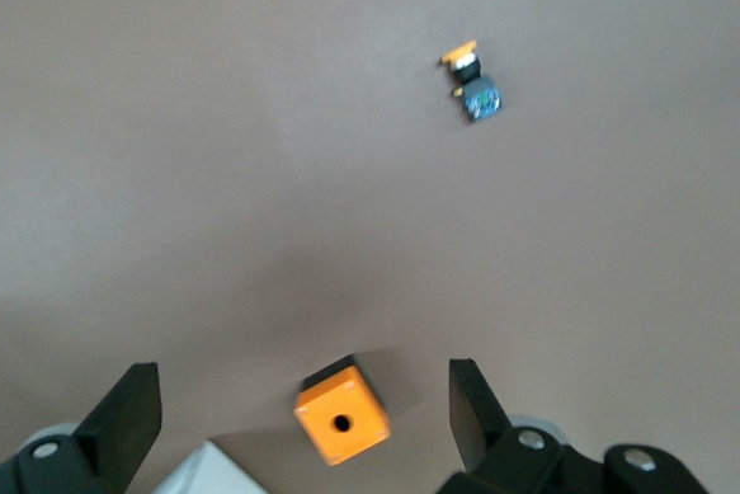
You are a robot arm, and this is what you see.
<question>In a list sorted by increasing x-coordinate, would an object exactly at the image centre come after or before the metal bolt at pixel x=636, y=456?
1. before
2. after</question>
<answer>1</answer>
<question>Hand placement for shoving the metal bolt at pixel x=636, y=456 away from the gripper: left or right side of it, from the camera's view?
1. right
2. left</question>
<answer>2</answer>
